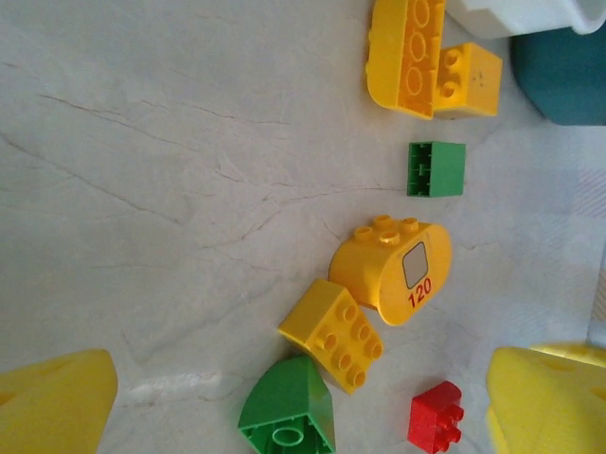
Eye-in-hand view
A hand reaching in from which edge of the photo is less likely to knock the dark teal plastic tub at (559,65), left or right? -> left
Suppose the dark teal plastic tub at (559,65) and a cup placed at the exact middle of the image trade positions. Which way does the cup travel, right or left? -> right
